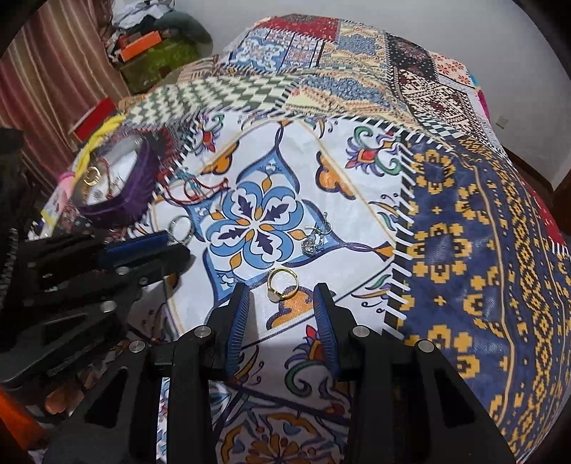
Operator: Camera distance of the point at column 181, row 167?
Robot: 184mm
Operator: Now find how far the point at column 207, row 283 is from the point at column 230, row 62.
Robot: 505mm
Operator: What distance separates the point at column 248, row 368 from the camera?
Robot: 103mm
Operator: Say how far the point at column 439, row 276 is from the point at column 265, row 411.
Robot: 115mm
